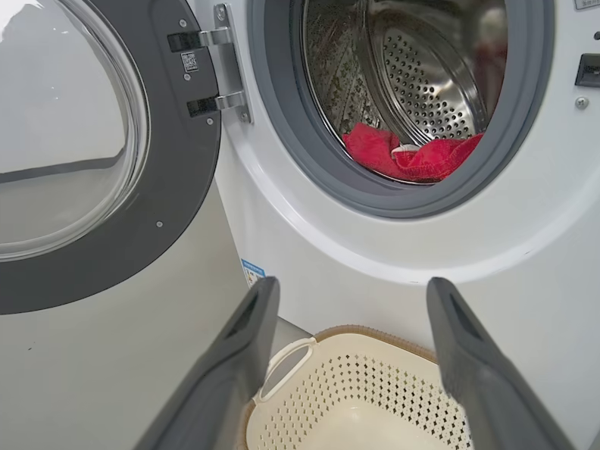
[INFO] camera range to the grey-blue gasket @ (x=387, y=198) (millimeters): 431
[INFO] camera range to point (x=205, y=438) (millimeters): 62
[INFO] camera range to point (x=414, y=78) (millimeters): 735
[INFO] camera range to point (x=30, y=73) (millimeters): 397
